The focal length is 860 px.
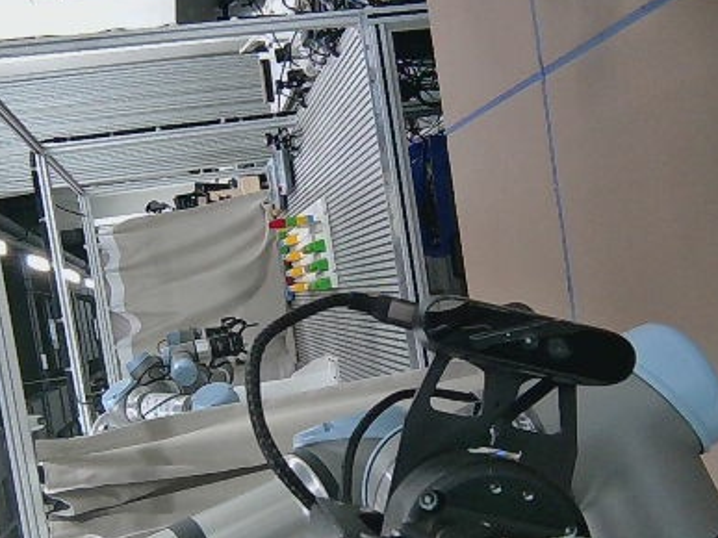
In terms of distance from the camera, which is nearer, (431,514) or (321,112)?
(431,514)

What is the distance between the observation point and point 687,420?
39.7 centimetres

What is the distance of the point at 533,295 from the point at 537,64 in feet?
1.037

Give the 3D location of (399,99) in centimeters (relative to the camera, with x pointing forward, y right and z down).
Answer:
(213.4, 10.0, -41.4)

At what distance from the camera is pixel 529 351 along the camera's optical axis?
32.8 centimetres

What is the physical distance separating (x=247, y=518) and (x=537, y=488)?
28.6 cm

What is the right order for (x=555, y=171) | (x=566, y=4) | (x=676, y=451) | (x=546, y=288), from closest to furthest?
(x=676, y=451) → (x=566, y=4) → (x=555, y=171) → (x=546, y=288)

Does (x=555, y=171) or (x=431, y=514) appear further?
(x=555, y=171)

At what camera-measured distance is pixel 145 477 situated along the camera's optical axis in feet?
6.179

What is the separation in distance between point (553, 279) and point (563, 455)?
810mm

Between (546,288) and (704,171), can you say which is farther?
(546,288)

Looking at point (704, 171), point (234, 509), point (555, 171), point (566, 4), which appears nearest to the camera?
point (234, 509)

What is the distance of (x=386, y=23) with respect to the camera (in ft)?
6.899

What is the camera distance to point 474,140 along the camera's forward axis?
1350 millimetres

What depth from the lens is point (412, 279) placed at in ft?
6.914

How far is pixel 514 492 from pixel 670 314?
0.619m

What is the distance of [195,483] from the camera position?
1.907 metres

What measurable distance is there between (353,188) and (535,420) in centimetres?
210.9

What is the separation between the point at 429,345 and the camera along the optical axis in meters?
0.329

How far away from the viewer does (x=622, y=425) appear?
0.389 meters

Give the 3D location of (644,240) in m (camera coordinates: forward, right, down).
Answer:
(0.899, 0.297, -0.029)

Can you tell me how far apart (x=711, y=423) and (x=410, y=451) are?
16.1cm

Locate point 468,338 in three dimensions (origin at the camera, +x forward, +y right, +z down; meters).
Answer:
(0.324, 0.042, 0.026)
